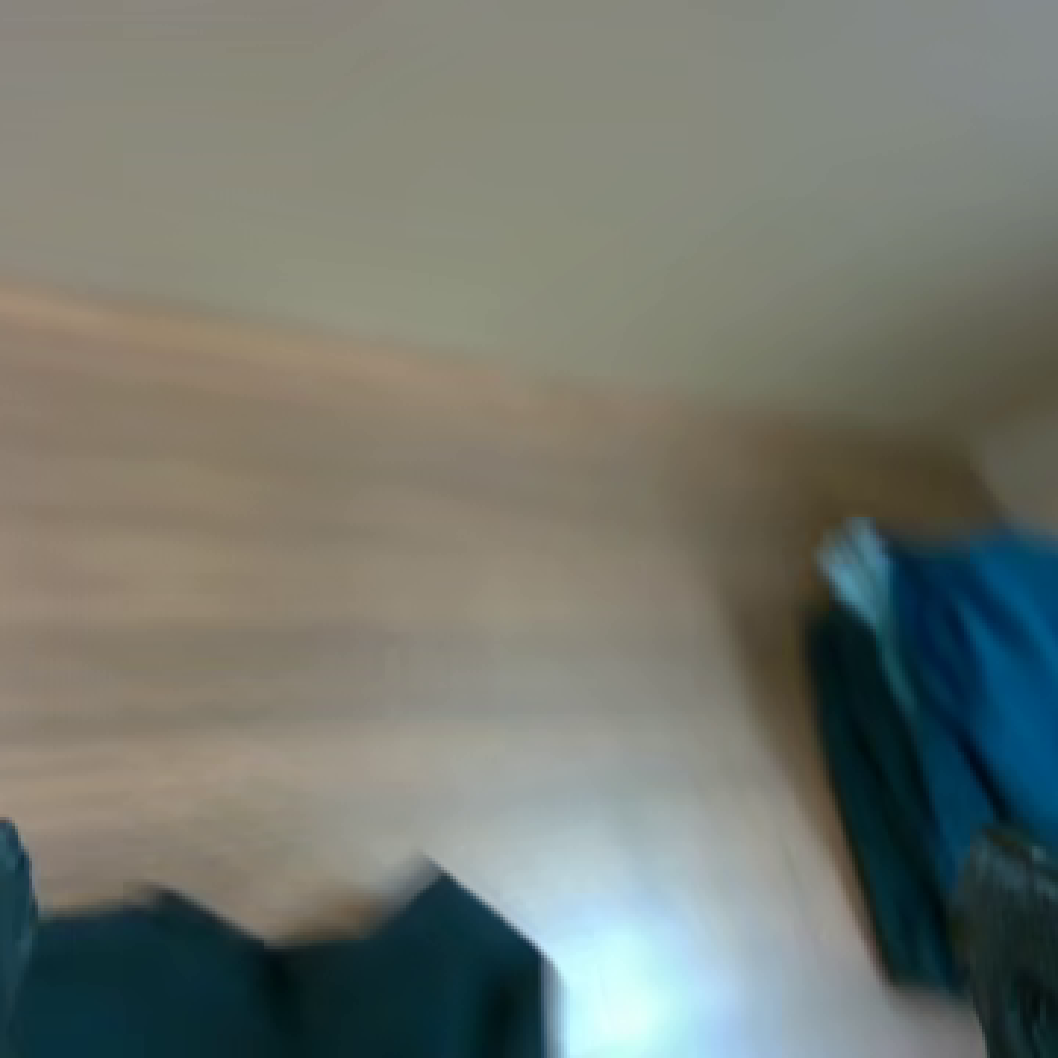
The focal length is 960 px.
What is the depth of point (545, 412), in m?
0.61
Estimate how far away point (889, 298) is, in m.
0.66
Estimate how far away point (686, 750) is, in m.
0.52
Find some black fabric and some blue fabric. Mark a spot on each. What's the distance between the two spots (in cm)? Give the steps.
Black fabric: pixel (874, 774), depth ≈ 56.5 cm
Blue fabric: pixel (1050, 677), depth ≈ 52.5 cm
Difference in the image plane ≈ 10.4 cm
Depth difference = 56.5 - 52.5 = 4.0 cm
Distance = √(difference in the image plane² + depth difference²) = √(10.4² + 4.0²) = 11.1 cm
